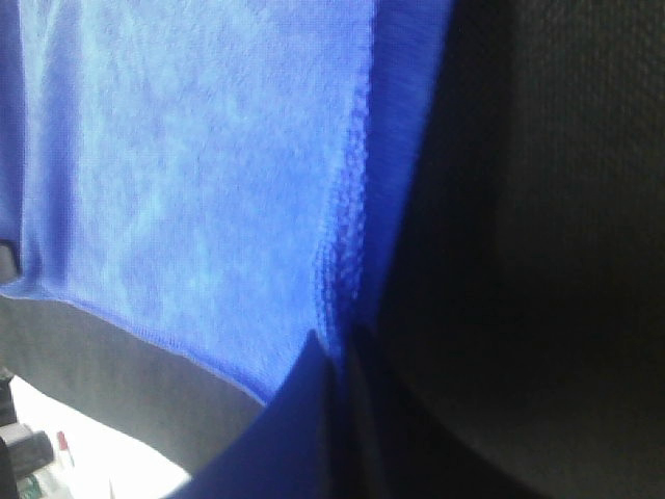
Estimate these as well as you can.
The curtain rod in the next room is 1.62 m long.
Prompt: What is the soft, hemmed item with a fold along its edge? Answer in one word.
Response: Cloth

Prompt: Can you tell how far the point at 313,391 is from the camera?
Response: roughly 8.8 centimetres

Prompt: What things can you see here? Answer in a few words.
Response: Folded fabric, a dark surface, blurry clutter

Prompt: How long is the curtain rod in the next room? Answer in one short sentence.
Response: The curtain rod is 1.62 m long.

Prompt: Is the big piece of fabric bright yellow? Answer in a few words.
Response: No, it's blue.

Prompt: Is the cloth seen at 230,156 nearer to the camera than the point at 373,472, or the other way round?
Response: the point at 373,472

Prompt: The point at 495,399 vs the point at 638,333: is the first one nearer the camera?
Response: no

